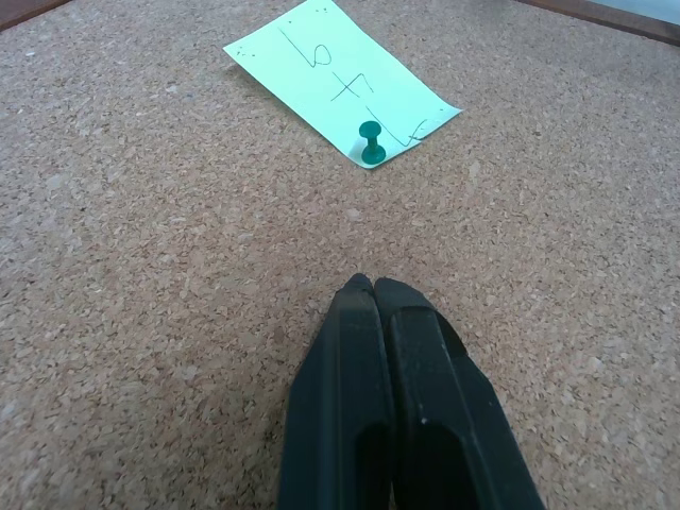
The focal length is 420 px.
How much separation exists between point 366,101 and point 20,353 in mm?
127

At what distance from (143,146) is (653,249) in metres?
0.160

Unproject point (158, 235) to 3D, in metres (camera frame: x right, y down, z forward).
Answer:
(-0.049, -0.006, 0.112)

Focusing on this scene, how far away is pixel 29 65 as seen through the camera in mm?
151

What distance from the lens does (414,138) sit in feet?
0.472

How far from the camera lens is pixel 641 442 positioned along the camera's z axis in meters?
0.091

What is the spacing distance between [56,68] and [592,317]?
19.5 cm

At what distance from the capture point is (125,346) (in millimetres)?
93

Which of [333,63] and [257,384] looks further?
[333,63]

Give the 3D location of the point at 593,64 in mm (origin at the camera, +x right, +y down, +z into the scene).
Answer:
(114, -88, 185)

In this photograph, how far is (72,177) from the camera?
0.397 feet

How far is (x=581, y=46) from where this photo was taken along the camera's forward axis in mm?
194

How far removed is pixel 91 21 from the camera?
6.76 inches

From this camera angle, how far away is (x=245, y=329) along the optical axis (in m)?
0.098

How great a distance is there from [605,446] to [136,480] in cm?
9.7

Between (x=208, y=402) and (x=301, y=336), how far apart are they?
2.5cm

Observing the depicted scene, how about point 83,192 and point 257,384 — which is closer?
point 257,384

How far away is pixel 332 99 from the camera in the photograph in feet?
0.494

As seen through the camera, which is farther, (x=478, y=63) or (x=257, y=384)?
(x=478, y=63)

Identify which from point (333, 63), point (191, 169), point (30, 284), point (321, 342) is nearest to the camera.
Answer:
point (321, 342)

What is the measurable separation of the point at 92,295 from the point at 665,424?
13.7 centimetres

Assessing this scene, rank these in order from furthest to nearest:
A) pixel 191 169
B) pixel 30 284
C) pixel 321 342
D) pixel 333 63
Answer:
pixel 333 63 > pixel 191 169 > pixel 30 284 > pixel 321 342

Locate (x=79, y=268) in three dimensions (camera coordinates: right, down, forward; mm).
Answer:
(-65, 2, 104)
